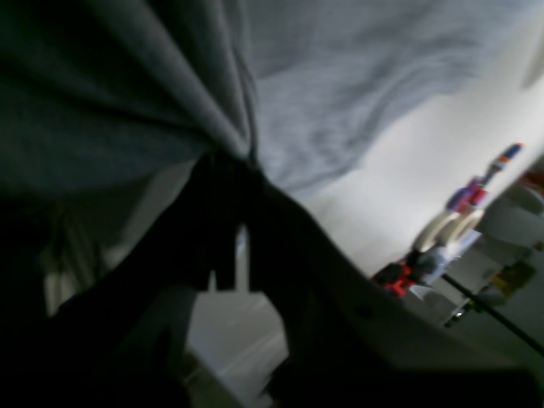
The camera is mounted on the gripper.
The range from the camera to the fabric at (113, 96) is 10.6 centimetres.
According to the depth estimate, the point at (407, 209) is 53.2 centimetres from the camera.
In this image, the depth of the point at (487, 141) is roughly 58.3 centimetres.
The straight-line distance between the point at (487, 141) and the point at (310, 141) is 51.3 centimetres.
